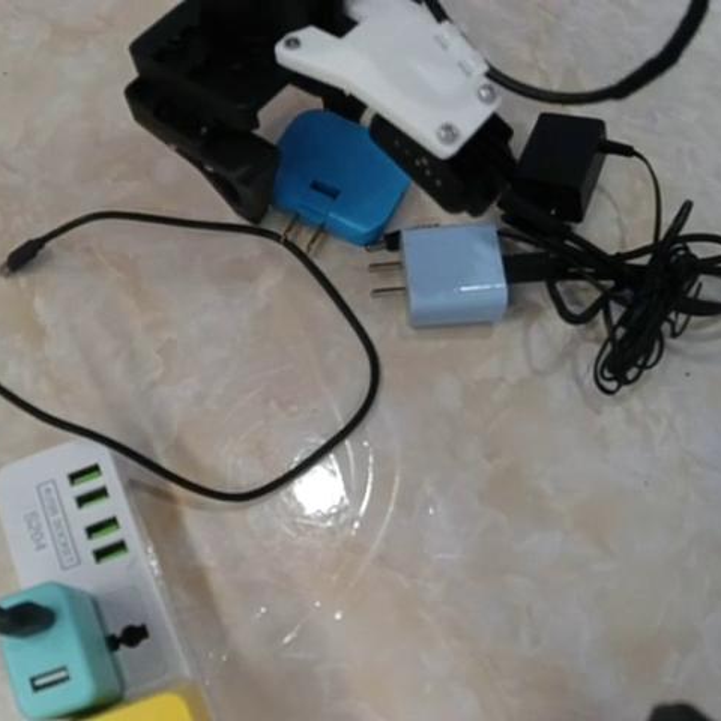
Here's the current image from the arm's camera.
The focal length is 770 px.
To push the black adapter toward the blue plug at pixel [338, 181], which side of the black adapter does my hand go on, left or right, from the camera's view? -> Right
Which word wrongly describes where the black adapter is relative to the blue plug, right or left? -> Left
